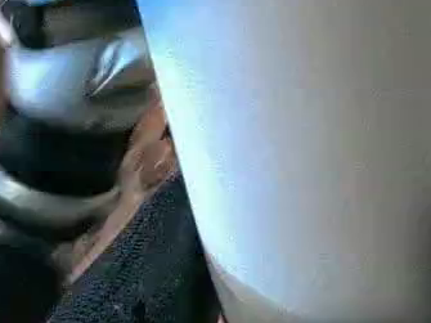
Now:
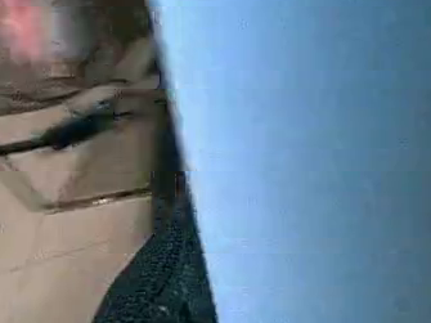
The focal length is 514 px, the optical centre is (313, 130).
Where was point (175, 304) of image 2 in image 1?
on the gripper
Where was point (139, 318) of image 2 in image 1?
on the gripper
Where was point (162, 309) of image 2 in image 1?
on the gripper
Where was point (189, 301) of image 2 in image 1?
on the gripper
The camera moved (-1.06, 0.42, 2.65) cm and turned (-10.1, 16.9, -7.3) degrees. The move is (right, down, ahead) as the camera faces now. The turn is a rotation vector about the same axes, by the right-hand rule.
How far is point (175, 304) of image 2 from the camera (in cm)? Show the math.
Same point in image 1: it moves with the camera, so can't triangulate
Depth ≈ 6.7 cm
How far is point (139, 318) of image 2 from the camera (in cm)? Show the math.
Same point in image 1: it moves with the camera, so can't triangulate
Depth ≈ 6.5 cm
